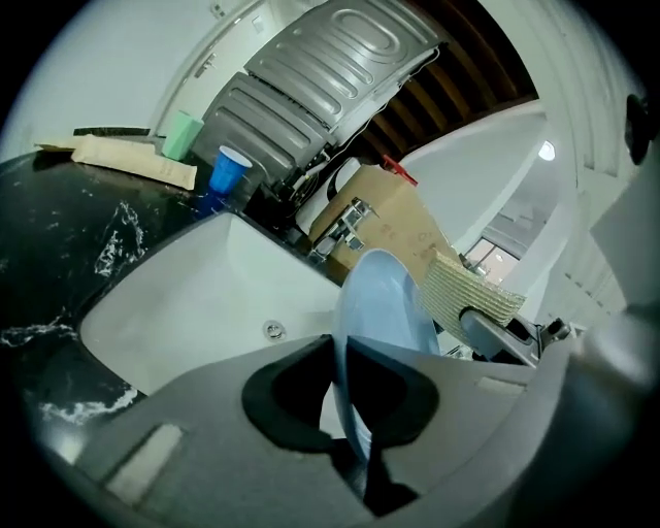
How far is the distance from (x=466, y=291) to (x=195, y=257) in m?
0.371

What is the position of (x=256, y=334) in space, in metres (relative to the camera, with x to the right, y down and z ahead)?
(-0.162, 0.158, 0.291)

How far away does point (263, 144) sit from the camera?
19.13 inches

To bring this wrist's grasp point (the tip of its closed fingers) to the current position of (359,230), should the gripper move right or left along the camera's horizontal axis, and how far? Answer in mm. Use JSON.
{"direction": "right", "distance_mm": 66}

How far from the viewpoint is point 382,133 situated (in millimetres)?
1536

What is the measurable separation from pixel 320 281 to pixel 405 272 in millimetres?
223

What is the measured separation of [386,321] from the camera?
0.526ft

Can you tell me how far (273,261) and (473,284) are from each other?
0.347m

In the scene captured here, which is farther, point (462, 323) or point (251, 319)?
point (251, 319)

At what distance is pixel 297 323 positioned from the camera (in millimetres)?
369

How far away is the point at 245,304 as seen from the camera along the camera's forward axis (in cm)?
30.7

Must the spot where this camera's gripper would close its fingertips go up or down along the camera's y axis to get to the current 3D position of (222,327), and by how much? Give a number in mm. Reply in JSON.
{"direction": "down", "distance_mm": 76}

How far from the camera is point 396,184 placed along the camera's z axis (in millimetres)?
380

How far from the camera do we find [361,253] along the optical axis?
475 millimetres

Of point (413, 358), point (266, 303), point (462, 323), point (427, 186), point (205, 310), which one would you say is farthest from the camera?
point (427, 186)

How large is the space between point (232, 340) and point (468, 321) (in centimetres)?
36.9

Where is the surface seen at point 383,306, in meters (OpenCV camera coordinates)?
(0.056, 0.053, 0.167)

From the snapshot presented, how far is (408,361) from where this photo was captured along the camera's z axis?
2.56 inches

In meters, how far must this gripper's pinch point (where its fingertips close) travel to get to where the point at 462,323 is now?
0.141

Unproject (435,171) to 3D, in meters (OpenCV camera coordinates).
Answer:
(0.941, -0.812, 1.167)

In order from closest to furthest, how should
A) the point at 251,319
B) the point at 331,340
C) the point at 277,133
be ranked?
the point at 331,340, the point at 251,319, the point at 277,133

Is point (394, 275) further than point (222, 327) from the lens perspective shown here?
No

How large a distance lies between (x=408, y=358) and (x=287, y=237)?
12.94 inches

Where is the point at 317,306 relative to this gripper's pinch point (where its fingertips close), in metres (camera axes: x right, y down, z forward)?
(-0.050, 0.070, 0.290)

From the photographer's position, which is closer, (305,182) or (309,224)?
(305,182)

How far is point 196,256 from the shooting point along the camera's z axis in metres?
0.201

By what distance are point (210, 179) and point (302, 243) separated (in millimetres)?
248
